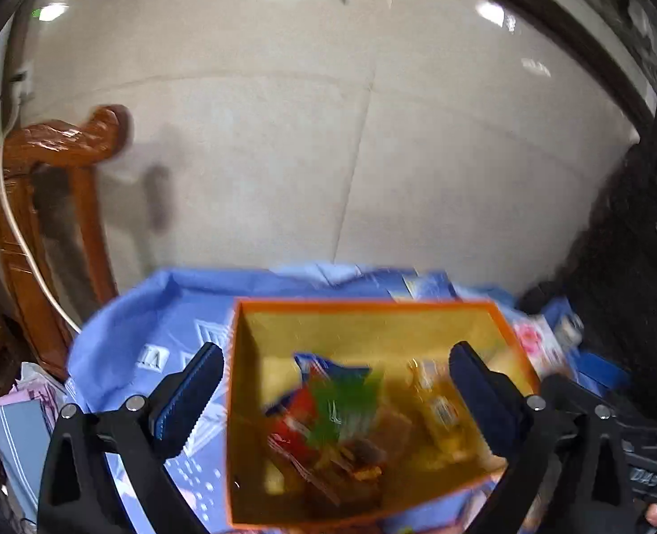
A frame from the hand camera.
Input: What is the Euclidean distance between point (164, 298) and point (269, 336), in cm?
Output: About 18.0 cm
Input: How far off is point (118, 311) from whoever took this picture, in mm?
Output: About 284 mm
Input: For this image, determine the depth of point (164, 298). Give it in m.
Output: About 0.353 m
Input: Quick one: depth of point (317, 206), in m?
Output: About 0.395 m
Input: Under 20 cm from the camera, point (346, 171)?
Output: No
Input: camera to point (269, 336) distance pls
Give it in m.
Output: About 0.313 m
